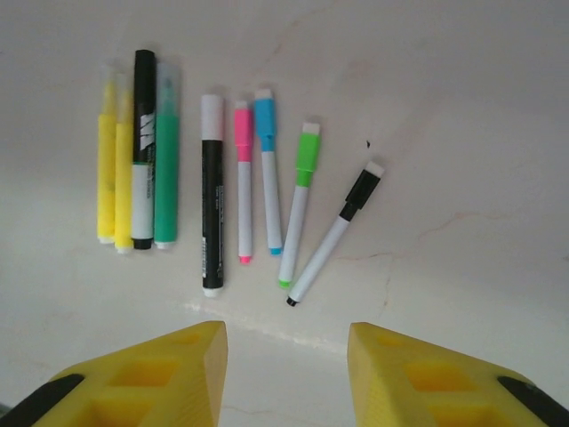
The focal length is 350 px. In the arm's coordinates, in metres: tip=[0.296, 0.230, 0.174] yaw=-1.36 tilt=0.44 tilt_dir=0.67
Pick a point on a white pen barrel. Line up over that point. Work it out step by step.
White pen barrel: at (331, 240)
Where the gripper would land: (330, 246)
Error right in the picture ≈ 0.000 m
Error up in the picture ≈ 0.004 m
Picture right, in the arm's axes = (cos(yaw), sin(yaw)) = (cos(-1.36), sin(-1.36)) = (0.209, -0.978)
Picture up, in the arm's axes = (-sin(yaw), cos(yaw)) = (0.978, 0.209)
Move = error right · picture right + error up · picture up = 0.000 · (0.209, -0.978) + 0.004 · (0.978, 0.209) = (0.004, 0.001) m
New position = tip + move = (0.296, 0.230) + (0.004, 0.001) = (0.300, 0.231) m
Distance to move = √(0.004² + 0.001²) = 0.004 m
Already lined up (within 0.02 m)? 0.004 < 0.02, so yes
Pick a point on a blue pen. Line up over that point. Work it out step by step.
Blue pen: at (265, 120)
Where the gripper would land: (330, 246)
Error right in the picture ≈ -0.045 m
Error up in the picture ≈ 0.085 m
Picture right, in the arm's axes = (cos(yaw), sin(yaw)) = (cos(-1.36), sin(-1.36)) = (0.209, -0.978)
Picture up, in the arm's axes = (-sin(yaw), cos(yaw)) = (0.978, 0.209)
Move = error right · picture right + error up · picture up = -0.045 · (0.209, -0.978) + 0.085 · (0.978, 0.209) = (0.074, 0.062) m
New position = tip + move = (0.296, 0.230) + (0.074, 0.062) = (0.370, 0.292) m
Distance to move = √(0.074² + 0.062²) = 0.097 m
Already lined up (within 0.02 m)? 0.097 ≥ 0.02, so no
